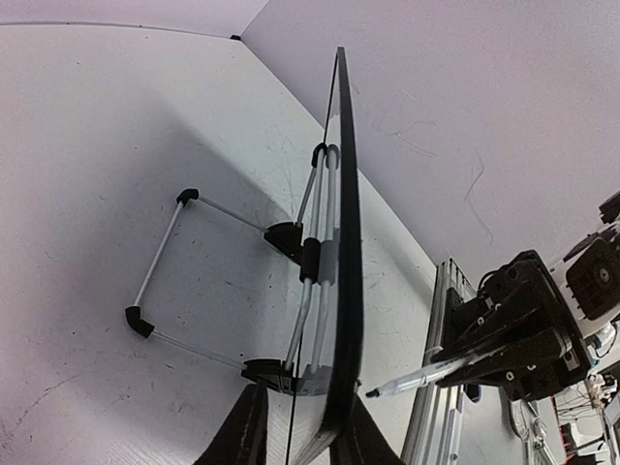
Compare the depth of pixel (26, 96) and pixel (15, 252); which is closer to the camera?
pixel (15, 252)
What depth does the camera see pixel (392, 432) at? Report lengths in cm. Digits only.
32.0
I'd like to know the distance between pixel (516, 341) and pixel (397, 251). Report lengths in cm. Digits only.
43.6
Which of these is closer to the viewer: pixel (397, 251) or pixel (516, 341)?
pixel (516, 341)
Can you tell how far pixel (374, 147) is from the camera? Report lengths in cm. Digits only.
70.1
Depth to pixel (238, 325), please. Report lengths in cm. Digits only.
27.9
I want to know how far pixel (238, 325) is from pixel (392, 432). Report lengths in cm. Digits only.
22.4
